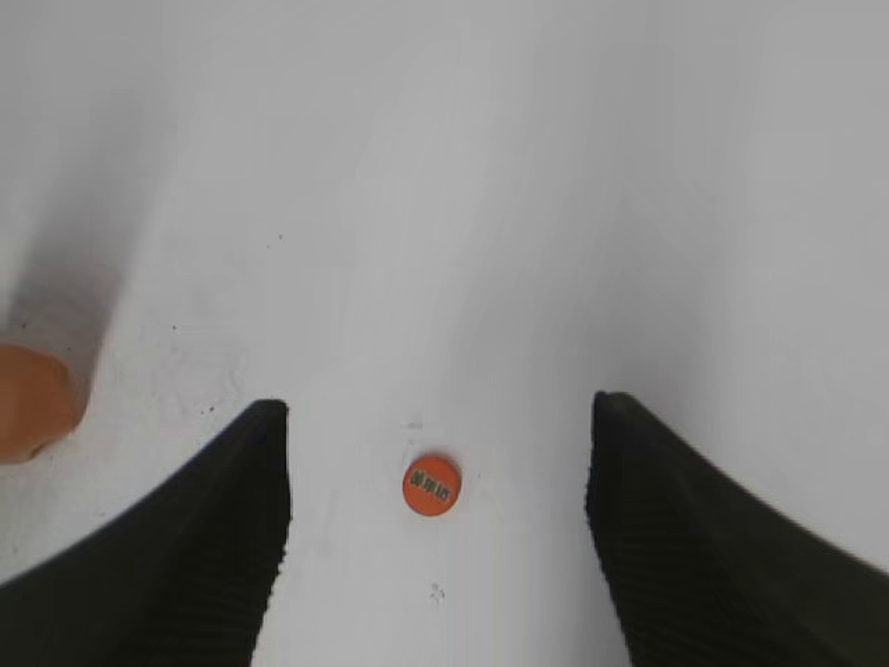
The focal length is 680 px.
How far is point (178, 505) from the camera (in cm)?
8.4
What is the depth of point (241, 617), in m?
0.097
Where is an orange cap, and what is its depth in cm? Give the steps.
Location: (431, 485)
Edge pixels: (431, 455), (431, 516)
Apparent span = 516 - 455 = 61 px
True span ≈ 3.0 cm
Depth = focal length * true span / apparent span = 680 * 3.0 / 61 = 33.4 cm
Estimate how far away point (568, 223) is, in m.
0.374
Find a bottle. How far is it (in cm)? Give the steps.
Location: (38, 406)
Edge pixels: (39, 352), (39, 449)
Apparent span = 449 - 352 = 97 px
True span ≈ 5.0 cm
Depth = focal length * true span / apparent span = 680 * 5.0 / 97 = 35.1 cm
